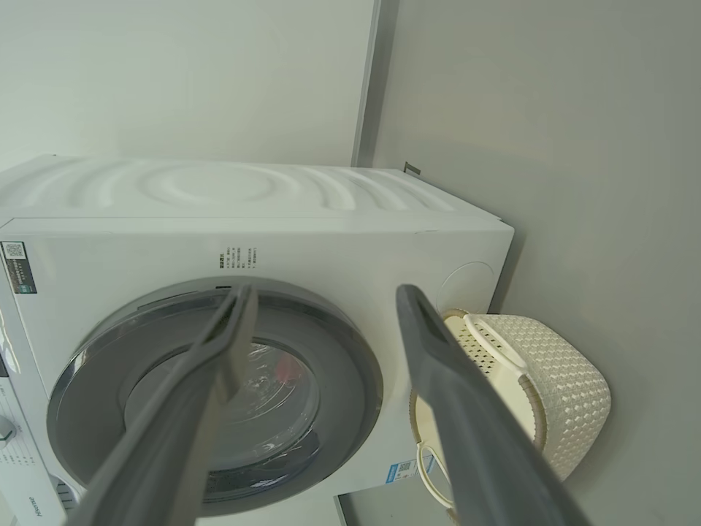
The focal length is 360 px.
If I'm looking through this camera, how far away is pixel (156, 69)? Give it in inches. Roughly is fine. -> 30 inches
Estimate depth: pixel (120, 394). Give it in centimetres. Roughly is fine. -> 44 centimetres
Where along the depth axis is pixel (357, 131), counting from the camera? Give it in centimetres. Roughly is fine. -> 100 centimetres
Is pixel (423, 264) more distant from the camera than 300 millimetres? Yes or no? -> Yes
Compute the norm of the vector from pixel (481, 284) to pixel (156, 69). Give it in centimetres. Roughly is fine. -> 81 centimetres
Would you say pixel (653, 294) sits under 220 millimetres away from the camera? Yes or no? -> No
